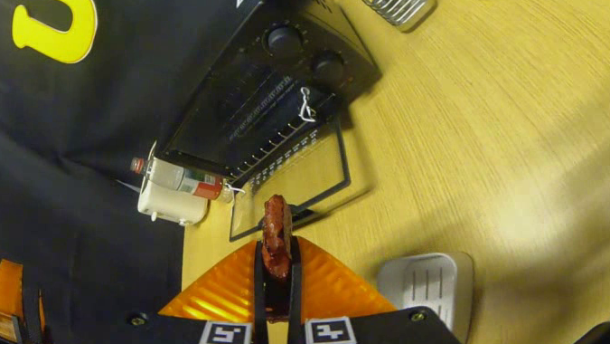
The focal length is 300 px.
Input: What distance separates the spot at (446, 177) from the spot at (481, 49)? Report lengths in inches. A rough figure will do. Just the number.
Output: 6
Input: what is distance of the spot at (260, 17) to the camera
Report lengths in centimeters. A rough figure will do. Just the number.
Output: 25
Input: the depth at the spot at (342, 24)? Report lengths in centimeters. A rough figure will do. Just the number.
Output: 33
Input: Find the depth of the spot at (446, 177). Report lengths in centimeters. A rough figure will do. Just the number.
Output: 25
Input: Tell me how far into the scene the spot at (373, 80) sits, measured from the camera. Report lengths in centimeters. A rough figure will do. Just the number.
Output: 36
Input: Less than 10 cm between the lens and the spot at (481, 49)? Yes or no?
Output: no
